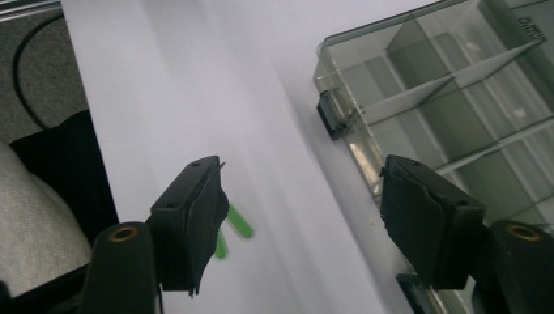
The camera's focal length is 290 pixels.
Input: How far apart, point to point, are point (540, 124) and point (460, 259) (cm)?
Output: Around 15.4 cm.
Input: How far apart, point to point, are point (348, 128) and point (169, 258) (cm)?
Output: Around 12.9 cm.
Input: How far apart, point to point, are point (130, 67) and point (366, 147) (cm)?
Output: Around 17.0 cm.
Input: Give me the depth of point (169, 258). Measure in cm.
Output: Approximately 6.9 cm.
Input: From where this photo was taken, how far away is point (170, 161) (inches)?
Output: Roughly 7.3 in.
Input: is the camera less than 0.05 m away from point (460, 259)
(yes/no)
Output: No.
